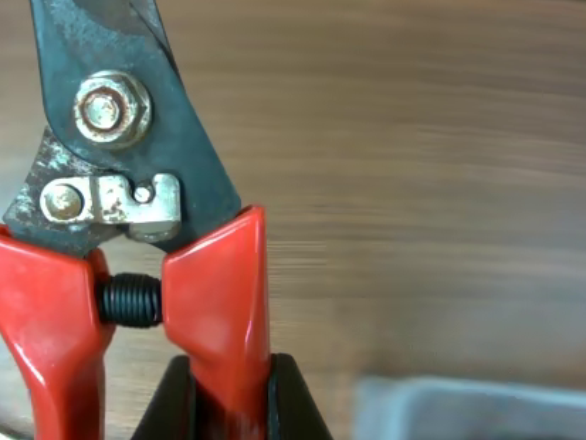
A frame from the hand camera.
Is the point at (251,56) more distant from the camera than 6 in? yes
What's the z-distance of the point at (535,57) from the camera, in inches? 16.7
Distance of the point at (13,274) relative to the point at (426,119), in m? 0.370
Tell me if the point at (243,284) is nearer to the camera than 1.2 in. no
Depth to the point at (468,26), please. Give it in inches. 16.6
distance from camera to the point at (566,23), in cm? 43.7
